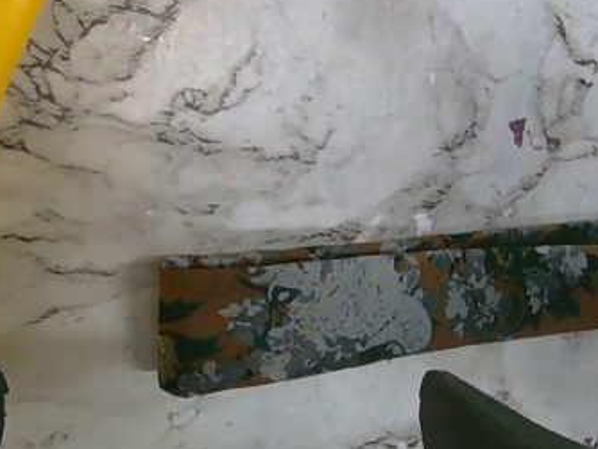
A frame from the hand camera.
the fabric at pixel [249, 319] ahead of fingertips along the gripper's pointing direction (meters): 0.031
